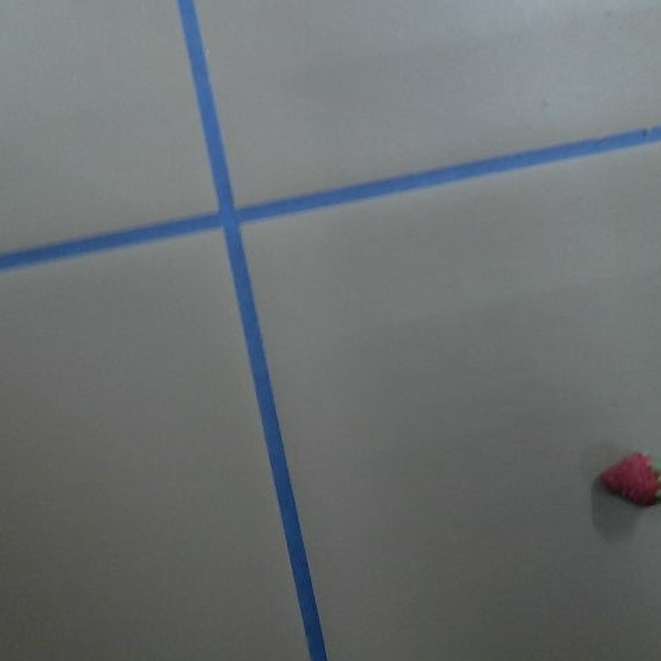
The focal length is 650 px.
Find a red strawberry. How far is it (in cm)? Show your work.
Pixel: (640, 479)
Edges: (629, 498), (649, 457)
Size in the image = √((649 − 629)² + (498 − 457)²) = 46 px
True size ≈ 2.6 cm
Distance from the camera = focal length × true size / size in the image = 650 × 2.6 / 46 = 36.7 cm
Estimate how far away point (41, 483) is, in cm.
37.7
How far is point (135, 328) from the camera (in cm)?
38.5
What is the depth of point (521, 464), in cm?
39.2
